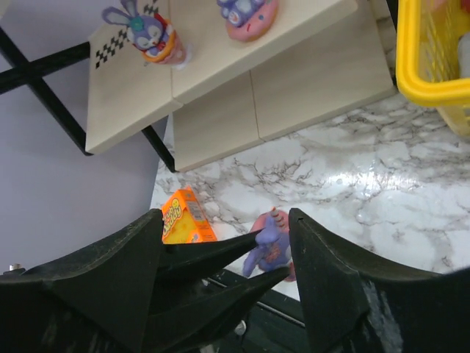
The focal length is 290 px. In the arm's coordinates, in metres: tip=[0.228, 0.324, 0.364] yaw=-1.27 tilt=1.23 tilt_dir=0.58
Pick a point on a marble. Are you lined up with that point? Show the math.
Marble: pixel (379, 172)
Going straight down, the gripper lands at: (277, 223)
Gap right in the image ≈ 0.012 m
Gap up in the image ≈ 0.096 m
Image right, in the arm's axes = (cos(yaw), sin(yaw)) = (cos(-1.27), sin(-1.27)) = (0.296, -0.955)
Image up, in the arm's axes = (-sin(yaw), cos(yaw)) = (0.955, 0.296)
Move = gap right * image right + gap up * image up = 0.012 * (0.296, -0.955) + 0.096 * (0.955, 0.296) = (0.095, 0.017) m
New position = tip + move = (0.228, 0.324) + (0.095, 0.017) = (0.323, 0.341) m
Distance to move = sqrt(0.095^2 + 0.017^2) = 0.097 m
Lined up (within 0.02 m)? 0.097 >= 0.02, so no
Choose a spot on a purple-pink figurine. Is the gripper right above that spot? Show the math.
Purple-pink figurine: pixel (272, 254)
Going straight down, the gripper lands at: (277, 223)
Gap right in the image ≈ -0.016 m
Gap up in the image ≈ -0.019 m
Image right, in the arm's axes = (cos(yaw), sin(yaw)) = (cos(-1.27), sin(-1.27)) = (0.296, -0.955)
Image up, in the arm's axes = (-sin(yaw), cos(yaw)) = (0.955, 0.296)
Move = gap right * image right + gap up * image up = -0.016 * (0.296, -0.955) + (-0.019) * (0.955, 0.296) = (-0.023, 0.010) m
New position = tip + move = (0.228, 0.324) + (-0.023, 0.010) = (0.205, 0.334) m
Distance to move = sqrt((-0.023)^2 + 0.010^2) = 0.025 m
Lined up (within 0.02 m)? 0.025 >= 0.02, so no
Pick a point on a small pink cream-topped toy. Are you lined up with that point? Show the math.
Small pink cream-topped toy: pixel (250, 18)
Going straight down, the gripper lands at: (277, 223)
Gap right in the image ≈ -0.034 m
Gap up in the image ≈ 0.204 m
Image right, in the arm's axes = (cos(yaw), sin(yaw)) = (cos(-1.27), sin(-1.27)) = (0.296, -0.955)
Image up, in the arm's axes = (-sin(yaw), cos(yaw)) = (0.955, 0.296)
Move = gap right * image right + gap up * image up = -0.034 * (0.296, -0.955) + 0.204 * (0.955, 0.296) = (0.185, 0.093) m
New position = tip + move = (0.228, 0.324) + (0.185, 0.093) = (0.413, 0.417) m
Distance to move = sqrt(0.185^2 + 0.093^2) = 0.207 m
Lined up (within 0.02 m)? 0.207 >= 0.02, so no
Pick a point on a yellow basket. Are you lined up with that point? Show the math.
Yellow basket: pixel (431, 25)
Going straight down, the gripper lands at: (277, 223)
Gap right in the image ≈ 0.104 m
Gap up in the image ≈ 0.161 m
Image right, in the arm's axes = (cos(yaw), sin(yaw)) = (cos(-1.27), sin(-1.27)) = (0.296, -0.955)
Image up, in the arm's axes = (-sin(yaw), cos(yaw)) = (0.955, 0.296)
Move = gap right * image right + gap up * image up = 0.104 * (0.296, -0.955) + 0.161 * (0.955, 0.296) = (0.185, -0.052) m
New position = tip + move = (0.228, 0.324) + (0.185, -0.052) = (0.413, 0.272) m
Distance to move = sqrt(0.185^2 + (-0.052)^2) = 0.192 m
Lined up (within 0.02 m)? 0.192 >= 0.02, so no
